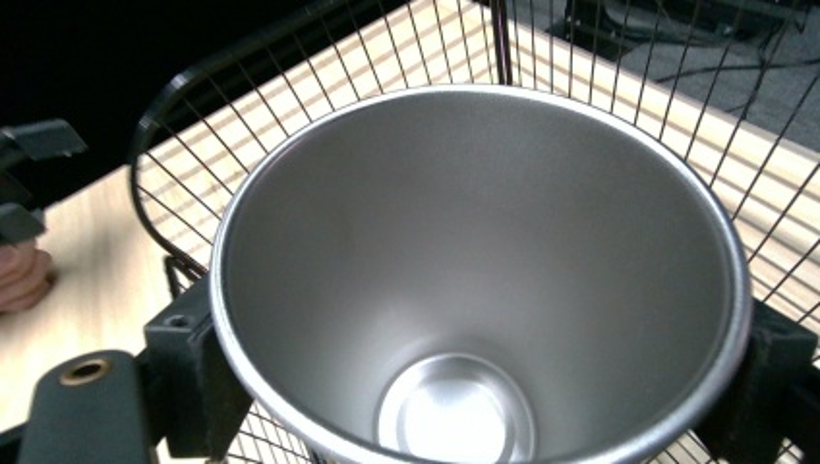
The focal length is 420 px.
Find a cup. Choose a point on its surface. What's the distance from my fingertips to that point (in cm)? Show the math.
Where the fingertips would meet: pixel (442, 264), depth ≈ 11.2 cm
Cup: pixel (455, 290), depth ≈ 12.3 cm
Ahead = object depth - fingertip depth = 12.3 - 11.2 = 1.1 cm
Right of the fingertips ≈ 0.5 cm
Down from the fingertips ≈ 0.9 cm
Straight-line distance = √(ahead² + right² + down²) = √(1.1² + 0.5² + 0.9²) = 1.5 cm
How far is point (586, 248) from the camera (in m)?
0.090
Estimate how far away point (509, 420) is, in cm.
11.4
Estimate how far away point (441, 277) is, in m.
0.121
